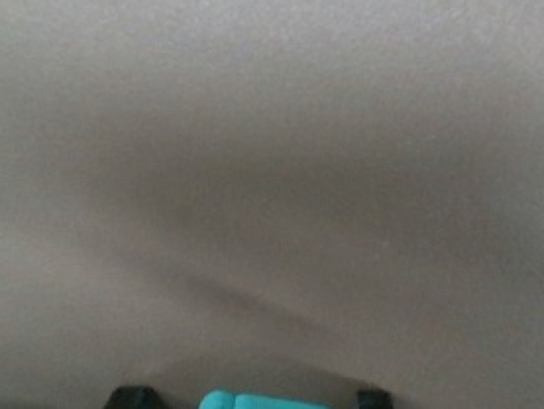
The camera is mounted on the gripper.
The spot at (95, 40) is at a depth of 14.1 centimeters.
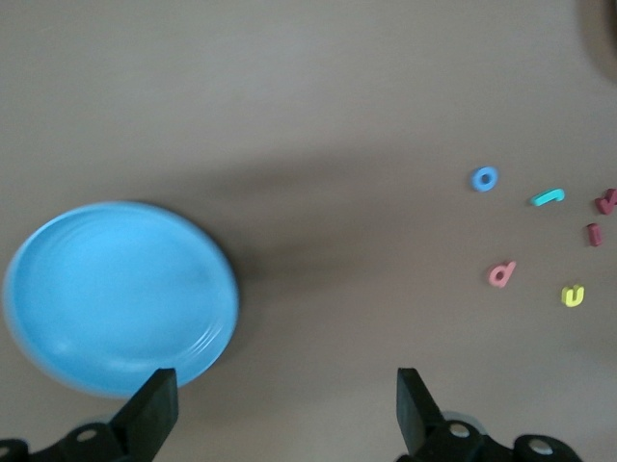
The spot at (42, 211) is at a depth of 33.2 centimeters.
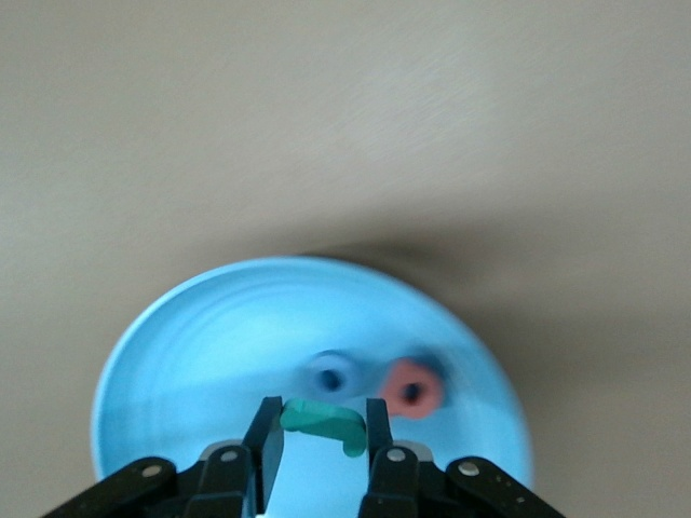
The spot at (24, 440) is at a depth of 22.9 centimeters.
